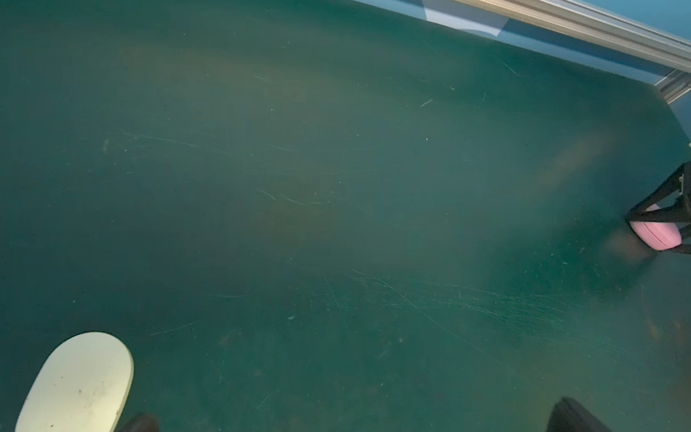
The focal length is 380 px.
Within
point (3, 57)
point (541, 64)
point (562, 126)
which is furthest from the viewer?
point (541, 64)

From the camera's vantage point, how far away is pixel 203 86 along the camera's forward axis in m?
0.313

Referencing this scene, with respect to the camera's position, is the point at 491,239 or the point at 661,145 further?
the point at 661,145

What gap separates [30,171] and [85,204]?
3.7cm

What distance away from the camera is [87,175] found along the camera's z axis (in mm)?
252

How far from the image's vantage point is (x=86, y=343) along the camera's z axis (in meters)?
0.199

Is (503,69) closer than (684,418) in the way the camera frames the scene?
No

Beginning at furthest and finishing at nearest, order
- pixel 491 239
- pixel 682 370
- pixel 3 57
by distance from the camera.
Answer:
pixel 682 370 > pixel 491 239 > pixel 3 57

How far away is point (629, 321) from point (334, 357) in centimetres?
33.0

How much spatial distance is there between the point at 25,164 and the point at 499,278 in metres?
0.369

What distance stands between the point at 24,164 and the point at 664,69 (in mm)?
875

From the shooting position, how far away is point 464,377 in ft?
0.982

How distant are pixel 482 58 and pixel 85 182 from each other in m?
0.462

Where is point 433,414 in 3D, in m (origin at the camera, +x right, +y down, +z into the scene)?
(0.063, 0.132, 0.278)

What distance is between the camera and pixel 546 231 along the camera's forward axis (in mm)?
404

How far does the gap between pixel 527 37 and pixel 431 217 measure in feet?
1.150

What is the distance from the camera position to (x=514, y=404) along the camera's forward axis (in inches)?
12.07

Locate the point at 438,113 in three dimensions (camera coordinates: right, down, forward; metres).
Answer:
(0.102, -0.105, 0.415)

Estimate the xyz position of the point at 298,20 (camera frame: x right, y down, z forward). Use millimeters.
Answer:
(-48, -189, 389)

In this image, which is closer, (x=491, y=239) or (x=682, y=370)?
(x=491, y=239)

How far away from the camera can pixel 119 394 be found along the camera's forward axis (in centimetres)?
19.7

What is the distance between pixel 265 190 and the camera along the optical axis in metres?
0.297

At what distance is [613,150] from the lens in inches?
20.83
